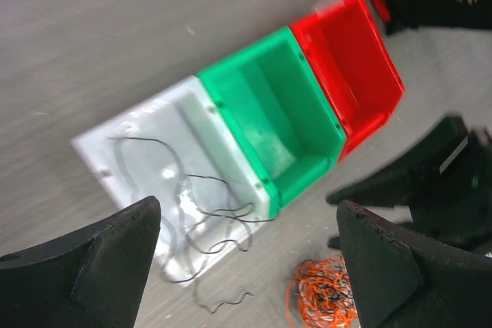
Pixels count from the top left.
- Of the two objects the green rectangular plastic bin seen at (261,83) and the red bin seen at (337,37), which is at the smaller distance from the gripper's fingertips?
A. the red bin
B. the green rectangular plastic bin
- B
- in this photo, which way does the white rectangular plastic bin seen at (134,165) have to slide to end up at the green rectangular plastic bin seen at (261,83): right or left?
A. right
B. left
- A
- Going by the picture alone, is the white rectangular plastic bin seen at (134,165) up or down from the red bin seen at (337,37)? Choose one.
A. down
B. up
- A
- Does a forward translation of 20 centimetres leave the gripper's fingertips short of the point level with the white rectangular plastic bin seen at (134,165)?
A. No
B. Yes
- A
